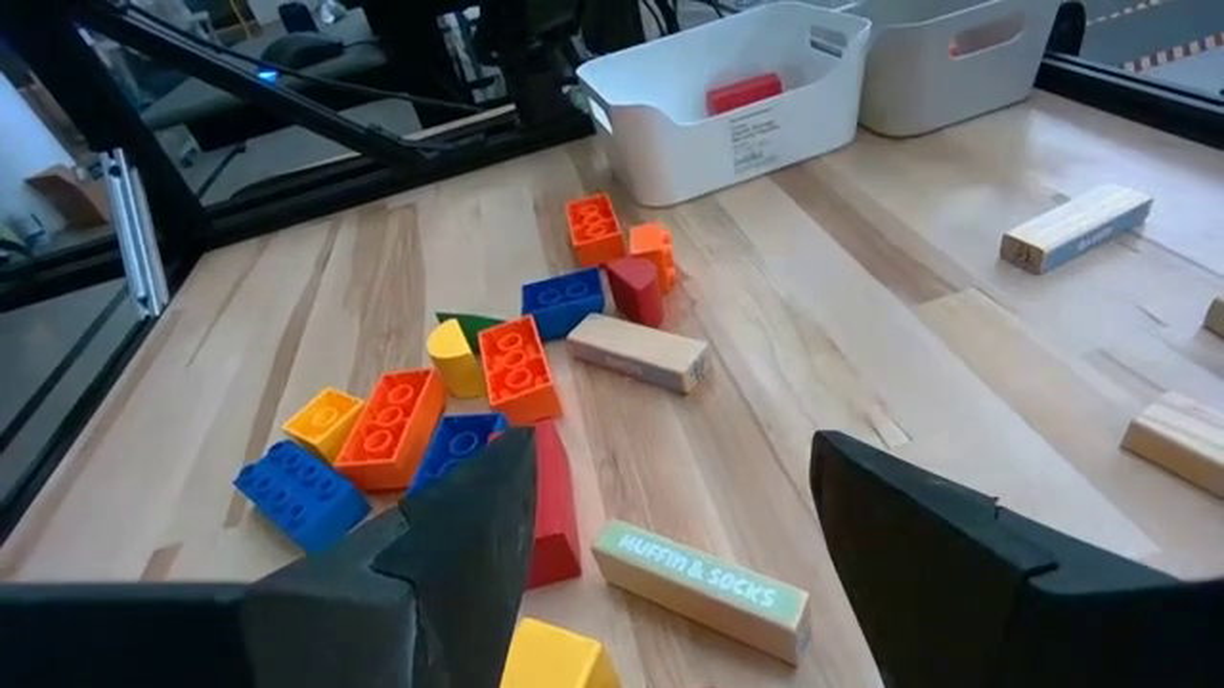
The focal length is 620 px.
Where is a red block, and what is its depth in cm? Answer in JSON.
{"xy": [555, 551], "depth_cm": 22.9}
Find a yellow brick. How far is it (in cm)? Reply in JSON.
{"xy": [555, 660], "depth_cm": 18.6}
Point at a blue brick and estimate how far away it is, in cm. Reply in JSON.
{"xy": [303, 495], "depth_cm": 27.6}
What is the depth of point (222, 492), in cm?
32.4
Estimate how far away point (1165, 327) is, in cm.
27.1
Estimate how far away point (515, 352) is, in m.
0.324
